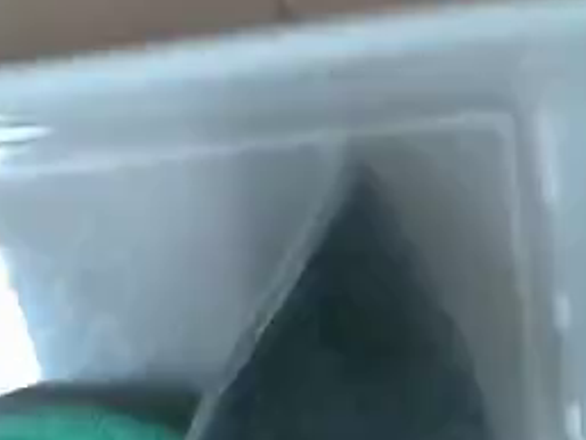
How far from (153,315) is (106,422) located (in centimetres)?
2.8

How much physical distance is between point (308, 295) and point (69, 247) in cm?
6.3

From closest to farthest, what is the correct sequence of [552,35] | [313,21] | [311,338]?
[552,35], [311,338], [313,21]

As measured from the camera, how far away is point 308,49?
0.343 ft

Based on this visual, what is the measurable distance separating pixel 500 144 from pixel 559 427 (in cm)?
7.0

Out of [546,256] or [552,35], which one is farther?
[546,256]

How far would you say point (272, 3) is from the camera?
0.204 m

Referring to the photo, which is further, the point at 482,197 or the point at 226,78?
the point at 482,197

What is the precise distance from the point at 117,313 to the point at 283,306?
0.051 m

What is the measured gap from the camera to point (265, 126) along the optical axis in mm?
204

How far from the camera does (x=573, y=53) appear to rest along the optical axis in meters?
0.122

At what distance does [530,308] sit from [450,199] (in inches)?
1.27

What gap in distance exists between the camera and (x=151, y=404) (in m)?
0.216

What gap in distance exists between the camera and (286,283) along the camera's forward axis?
7.55 inches

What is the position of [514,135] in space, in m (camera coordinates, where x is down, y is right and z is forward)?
(-0.020, 0.051, 0.202)

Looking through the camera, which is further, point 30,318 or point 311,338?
point 30,318

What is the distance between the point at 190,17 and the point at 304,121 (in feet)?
0.120

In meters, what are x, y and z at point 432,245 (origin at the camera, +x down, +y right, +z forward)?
(0.006, 0.033, 0.207)

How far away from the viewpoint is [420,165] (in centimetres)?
20.4

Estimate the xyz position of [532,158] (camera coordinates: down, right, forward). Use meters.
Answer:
(-0.014, 0.056, 0.202)

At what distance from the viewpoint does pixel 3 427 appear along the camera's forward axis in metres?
0.204

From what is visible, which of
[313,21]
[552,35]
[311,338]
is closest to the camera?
[552,35]

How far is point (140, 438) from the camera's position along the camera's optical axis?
7.65 inches
